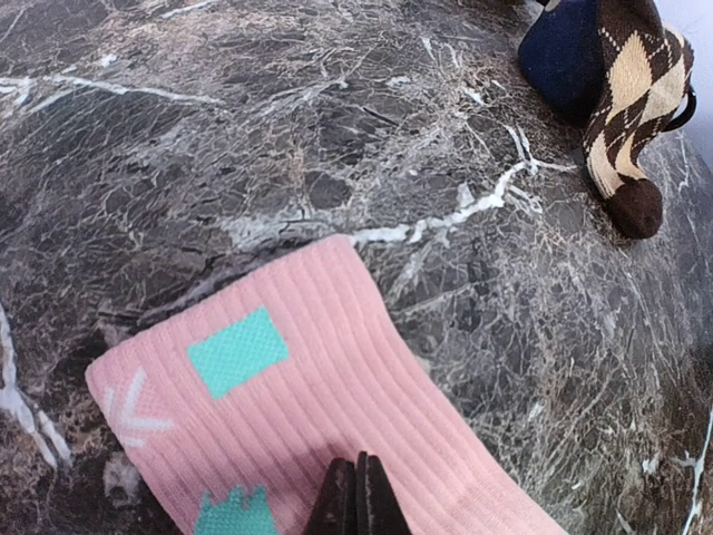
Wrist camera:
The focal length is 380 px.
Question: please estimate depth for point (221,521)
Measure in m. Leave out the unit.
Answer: 0.081

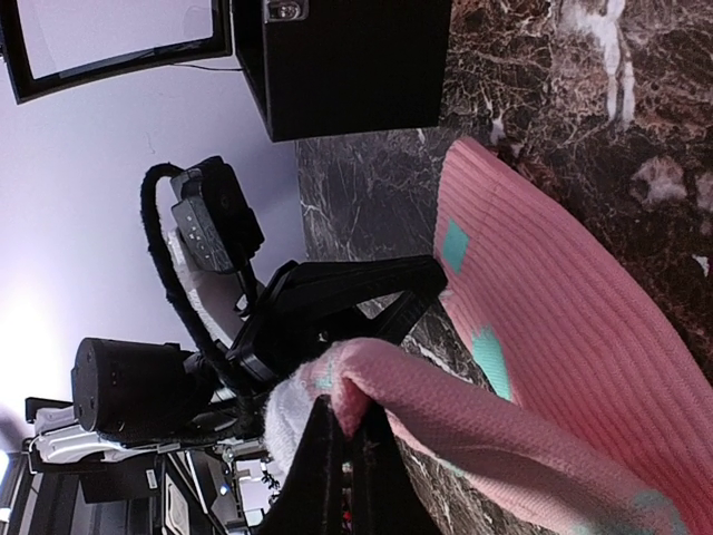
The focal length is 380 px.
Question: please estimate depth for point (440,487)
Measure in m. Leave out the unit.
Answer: 0.238

